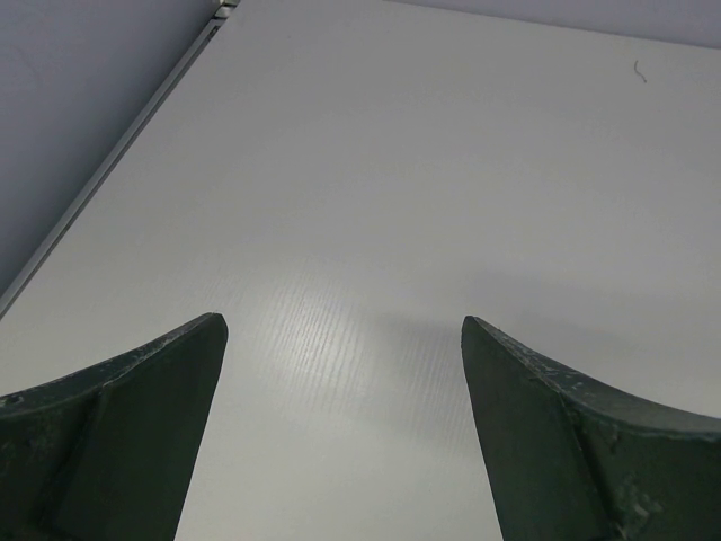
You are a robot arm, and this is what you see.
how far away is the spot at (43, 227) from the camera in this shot Close to 43.9 cm.
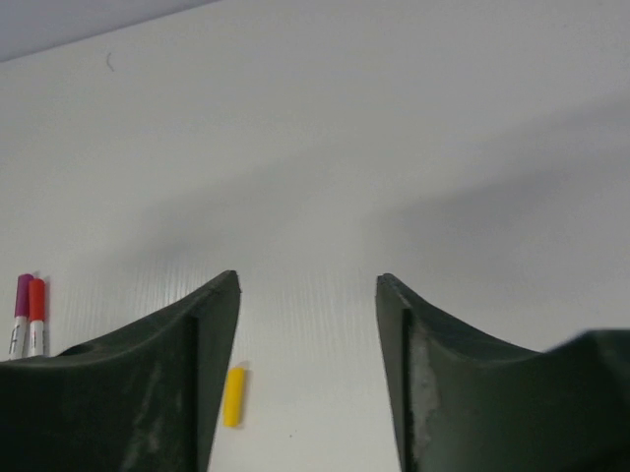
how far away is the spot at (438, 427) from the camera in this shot Close to 7.2 cm.
